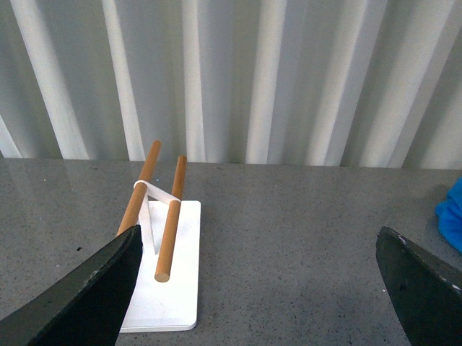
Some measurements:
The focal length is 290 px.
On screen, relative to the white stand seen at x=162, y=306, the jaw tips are higher.
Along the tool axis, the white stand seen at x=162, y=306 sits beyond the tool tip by 15.9cm.
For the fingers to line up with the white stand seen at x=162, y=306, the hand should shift 9.6cm left.
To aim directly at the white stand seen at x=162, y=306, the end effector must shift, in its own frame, down.
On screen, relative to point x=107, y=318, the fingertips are higher.
